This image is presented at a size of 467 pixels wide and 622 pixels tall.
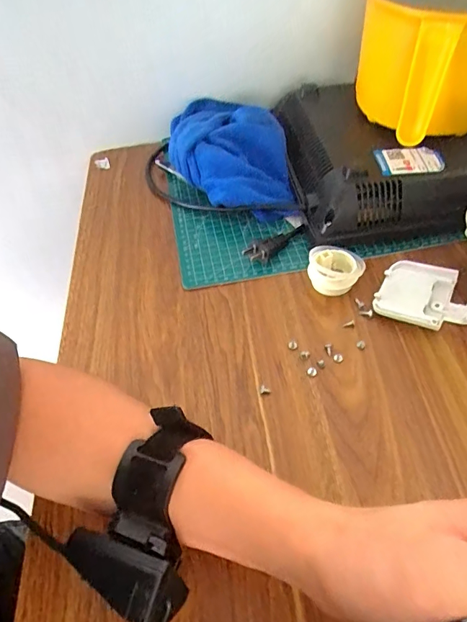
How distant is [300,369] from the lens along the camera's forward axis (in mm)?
375

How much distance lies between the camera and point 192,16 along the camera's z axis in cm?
40.7

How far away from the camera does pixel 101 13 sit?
0.281 meters

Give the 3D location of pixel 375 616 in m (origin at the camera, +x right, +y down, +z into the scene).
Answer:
(0.053, 0.113, 0.164)

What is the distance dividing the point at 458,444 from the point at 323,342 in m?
0.129

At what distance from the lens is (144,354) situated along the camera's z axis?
396 mm

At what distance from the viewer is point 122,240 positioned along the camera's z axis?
1.587 ft

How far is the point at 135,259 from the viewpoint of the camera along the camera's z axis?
1.528 ft

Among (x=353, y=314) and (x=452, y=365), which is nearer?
(x=452, y=365)

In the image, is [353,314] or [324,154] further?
[324,154]

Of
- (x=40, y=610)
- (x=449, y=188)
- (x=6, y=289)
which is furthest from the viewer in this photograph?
(x=6, y=289)

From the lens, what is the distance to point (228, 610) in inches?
10.62

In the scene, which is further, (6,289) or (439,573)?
(6,289)

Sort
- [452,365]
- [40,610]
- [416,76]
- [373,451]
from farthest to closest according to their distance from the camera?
[416,76] → [452,365] → [373,451] → [40,610]

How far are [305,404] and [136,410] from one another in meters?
0.142

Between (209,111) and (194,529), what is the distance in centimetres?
46.4

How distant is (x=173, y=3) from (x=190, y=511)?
375 millimetres

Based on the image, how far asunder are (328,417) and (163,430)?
0.470 ft

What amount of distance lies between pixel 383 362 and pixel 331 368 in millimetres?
43

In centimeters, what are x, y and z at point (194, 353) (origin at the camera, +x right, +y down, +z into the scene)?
(-3.4, 3.7, 38.8)

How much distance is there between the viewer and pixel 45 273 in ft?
3.020

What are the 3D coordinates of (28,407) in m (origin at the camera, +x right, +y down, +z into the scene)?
(-0.128, 0.060, 0.277)

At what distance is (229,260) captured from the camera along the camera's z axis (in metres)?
0.460
